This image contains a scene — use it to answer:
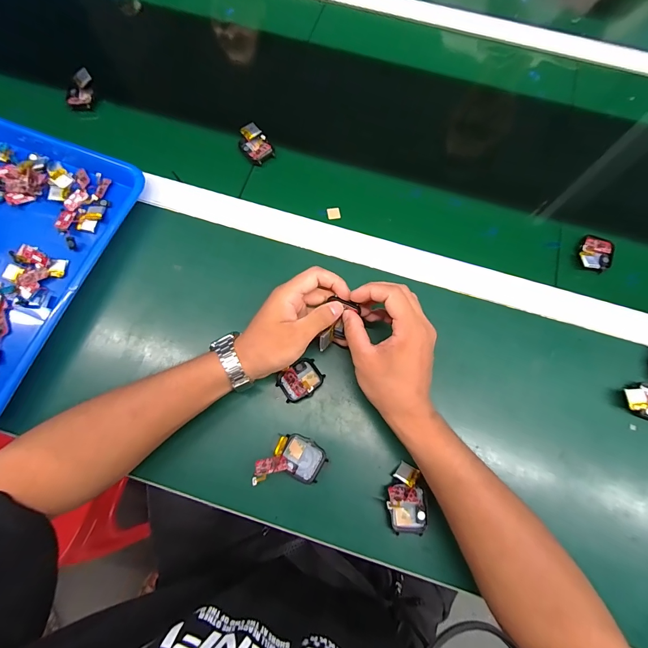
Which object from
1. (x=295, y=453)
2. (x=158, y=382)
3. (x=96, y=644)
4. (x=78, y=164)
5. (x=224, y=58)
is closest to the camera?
(x=96, y=644)

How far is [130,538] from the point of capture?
2.375ft

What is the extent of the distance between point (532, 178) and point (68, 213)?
1.078 m

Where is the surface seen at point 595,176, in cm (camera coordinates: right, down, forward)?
(54.3, -29.6, 68.3)

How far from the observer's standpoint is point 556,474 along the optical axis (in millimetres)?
354

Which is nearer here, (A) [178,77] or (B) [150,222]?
(B) [150,222]

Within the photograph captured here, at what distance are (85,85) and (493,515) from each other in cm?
70.4

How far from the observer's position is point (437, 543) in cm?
32.9

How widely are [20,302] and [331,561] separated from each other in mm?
462

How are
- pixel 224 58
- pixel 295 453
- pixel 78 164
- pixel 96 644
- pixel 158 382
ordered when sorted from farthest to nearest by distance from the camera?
pixel 224 58 > pixel 78 164 > pixel 295 453 > pixel 158 382 > pixel 96 644

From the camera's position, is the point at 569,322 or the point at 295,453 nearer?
the point at 295,453

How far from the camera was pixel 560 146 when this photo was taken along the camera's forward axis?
869mm

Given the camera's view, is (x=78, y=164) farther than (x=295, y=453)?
Yes

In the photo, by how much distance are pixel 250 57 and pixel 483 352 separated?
3.836 ft

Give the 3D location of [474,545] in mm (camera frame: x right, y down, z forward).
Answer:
(126, 185, 285)

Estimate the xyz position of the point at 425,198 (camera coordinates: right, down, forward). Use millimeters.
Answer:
(136, -168, 457)

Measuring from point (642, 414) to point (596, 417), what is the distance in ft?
0.145

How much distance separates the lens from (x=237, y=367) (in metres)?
0.317

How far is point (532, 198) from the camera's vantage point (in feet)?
3.170

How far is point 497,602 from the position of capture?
27.5 cm

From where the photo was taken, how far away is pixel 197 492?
0.342 metres

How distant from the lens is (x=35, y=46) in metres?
1.115

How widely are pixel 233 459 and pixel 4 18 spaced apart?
4.977ft
